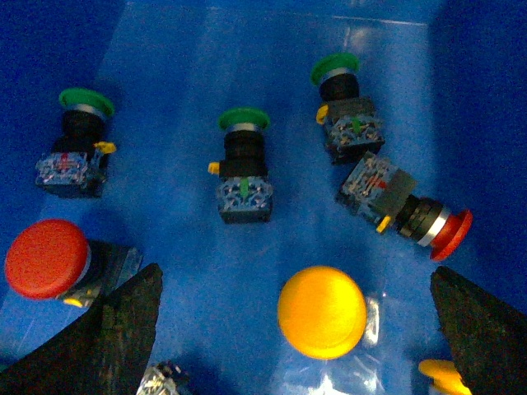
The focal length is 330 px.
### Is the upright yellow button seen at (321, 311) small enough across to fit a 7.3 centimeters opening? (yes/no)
yes

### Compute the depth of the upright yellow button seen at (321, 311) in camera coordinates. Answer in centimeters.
about 14.3 centimeters

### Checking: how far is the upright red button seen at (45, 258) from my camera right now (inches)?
about 6.2 inches

